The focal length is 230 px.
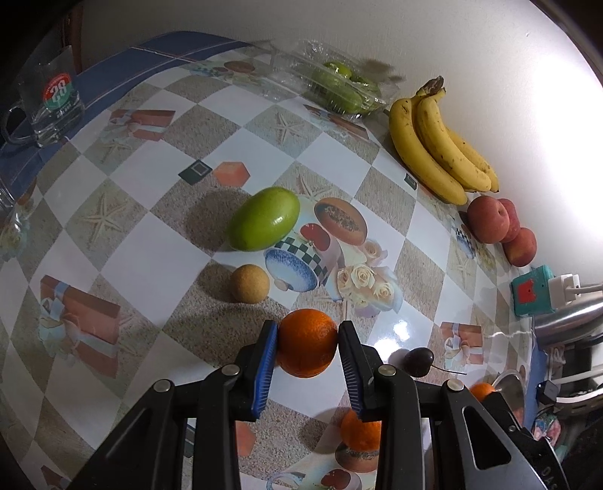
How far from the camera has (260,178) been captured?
185mm

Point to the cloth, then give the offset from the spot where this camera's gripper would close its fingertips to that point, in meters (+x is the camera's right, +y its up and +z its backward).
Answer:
(282, 402), offset (-0.015, -0.057, -0.004)

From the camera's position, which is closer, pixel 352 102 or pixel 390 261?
pixel 390 261

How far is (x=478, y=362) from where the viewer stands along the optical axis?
20.7 centimetres

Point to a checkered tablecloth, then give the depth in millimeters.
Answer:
(158, 241), 141 millimeters

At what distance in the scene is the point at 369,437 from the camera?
115 millimetres

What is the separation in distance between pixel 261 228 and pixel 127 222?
0.355 ft

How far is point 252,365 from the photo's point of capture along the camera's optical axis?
0.078 meters

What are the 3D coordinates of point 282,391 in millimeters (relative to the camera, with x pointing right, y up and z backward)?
(-16, -84, -138)

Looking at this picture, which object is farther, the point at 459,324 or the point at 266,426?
the point at 459,324

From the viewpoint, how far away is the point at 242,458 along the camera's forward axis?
0.110 metres

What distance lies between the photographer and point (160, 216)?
14.7cm

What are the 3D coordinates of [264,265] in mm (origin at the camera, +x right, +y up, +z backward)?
(-29, 0, -163)

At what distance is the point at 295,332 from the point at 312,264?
0.074 meters

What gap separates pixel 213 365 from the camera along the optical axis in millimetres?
129

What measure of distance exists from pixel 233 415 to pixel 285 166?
0.196 metres

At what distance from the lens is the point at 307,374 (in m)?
0.115

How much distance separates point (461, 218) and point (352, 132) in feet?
0.662

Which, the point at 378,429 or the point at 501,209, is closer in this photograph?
the point at 378,429
